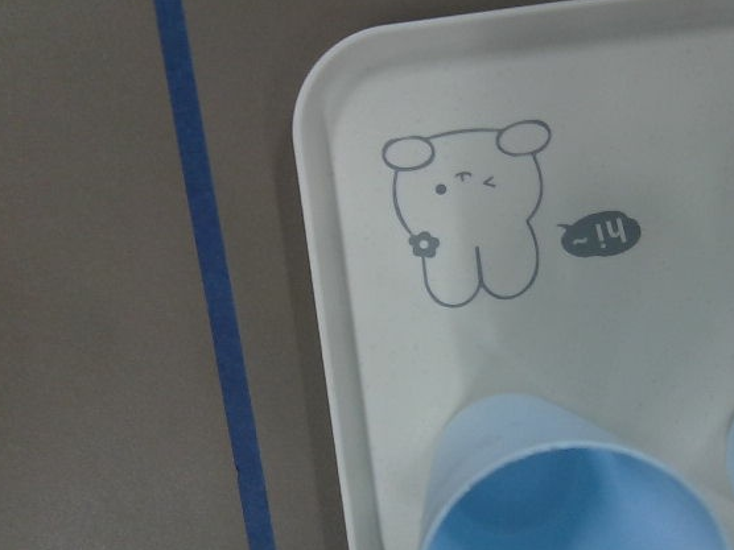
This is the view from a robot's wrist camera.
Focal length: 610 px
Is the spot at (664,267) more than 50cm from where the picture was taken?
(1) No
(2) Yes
1
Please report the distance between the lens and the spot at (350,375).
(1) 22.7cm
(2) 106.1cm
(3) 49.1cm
1
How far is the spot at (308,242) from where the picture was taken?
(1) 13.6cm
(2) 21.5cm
2
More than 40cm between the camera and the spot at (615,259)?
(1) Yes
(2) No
2
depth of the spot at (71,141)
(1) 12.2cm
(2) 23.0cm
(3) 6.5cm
2
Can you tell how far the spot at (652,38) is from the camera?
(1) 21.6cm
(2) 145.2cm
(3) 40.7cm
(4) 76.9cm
1
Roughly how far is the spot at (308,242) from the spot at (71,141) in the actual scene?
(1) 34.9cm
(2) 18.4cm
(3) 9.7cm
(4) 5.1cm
3
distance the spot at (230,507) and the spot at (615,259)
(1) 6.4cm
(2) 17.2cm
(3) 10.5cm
2
